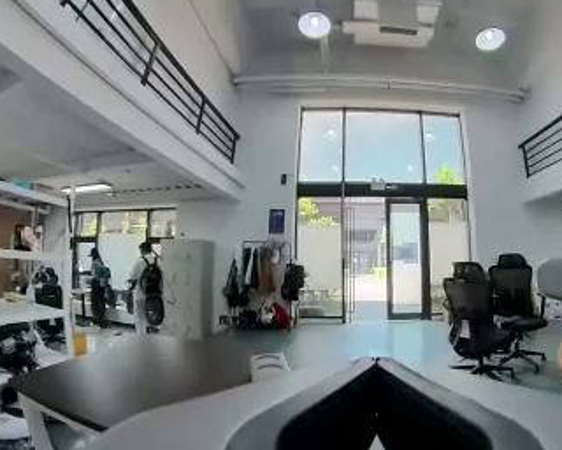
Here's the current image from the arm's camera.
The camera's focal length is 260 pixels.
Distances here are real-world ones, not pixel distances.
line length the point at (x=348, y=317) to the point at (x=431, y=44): 623 cm
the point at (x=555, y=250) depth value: 363 cm
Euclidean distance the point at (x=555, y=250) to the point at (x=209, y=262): 733 cm
